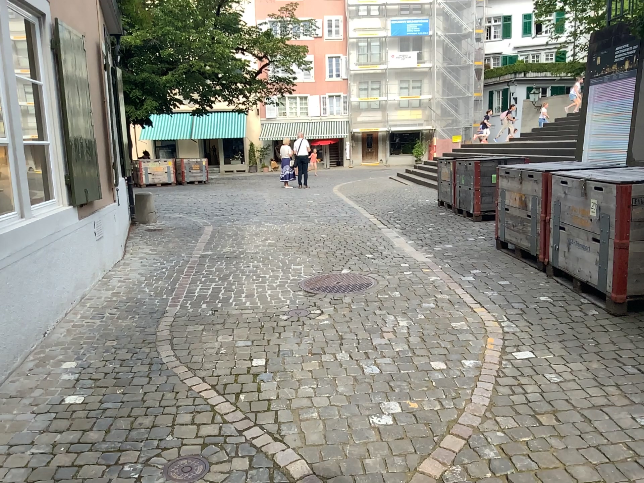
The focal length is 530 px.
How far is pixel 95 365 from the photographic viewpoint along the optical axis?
10.7 feet

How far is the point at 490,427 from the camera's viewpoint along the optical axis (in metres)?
2.49

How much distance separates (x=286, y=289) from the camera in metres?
4.83

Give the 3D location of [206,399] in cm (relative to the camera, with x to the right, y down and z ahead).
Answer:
(-59, 85, 286)

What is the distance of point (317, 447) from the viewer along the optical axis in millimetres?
2400

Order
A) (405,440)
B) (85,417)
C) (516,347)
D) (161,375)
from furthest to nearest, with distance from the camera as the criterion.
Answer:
(516,347) > (161,375) > (85,417) > (405,440)

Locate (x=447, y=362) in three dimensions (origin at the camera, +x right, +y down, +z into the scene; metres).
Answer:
(0.79, 0.73, 3.23)

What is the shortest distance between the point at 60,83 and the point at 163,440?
3169 millimetres

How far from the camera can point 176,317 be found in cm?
416

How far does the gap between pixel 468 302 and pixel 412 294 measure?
47 cm

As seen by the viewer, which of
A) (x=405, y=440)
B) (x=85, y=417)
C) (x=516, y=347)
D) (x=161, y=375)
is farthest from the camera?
(x=516, y=347)

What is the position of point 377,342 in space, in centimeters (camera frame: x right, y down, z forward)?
(41, 67, 357)

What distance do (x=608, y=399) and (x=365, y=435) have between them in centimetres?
127

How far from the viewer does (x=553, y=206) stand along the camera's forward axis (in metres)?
4.70

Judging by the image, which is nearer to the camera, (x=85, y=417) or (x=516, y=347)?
(x=85, y=417)

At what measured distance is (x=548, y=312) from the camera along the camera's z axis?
13.1 feet

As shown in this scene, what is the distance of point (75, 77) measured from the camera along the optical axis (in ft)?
15.1

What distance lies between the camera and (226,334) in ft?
12.4

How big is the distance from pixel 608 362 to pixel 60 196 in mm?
4130

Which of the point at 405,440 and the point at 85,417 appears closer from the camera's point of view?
the point at 405,440

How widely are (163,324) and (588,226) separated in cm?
329

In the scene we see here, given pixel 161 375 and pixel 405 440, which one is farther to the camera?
pixel 161 375

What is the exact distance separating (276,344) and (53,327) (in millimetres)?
1624
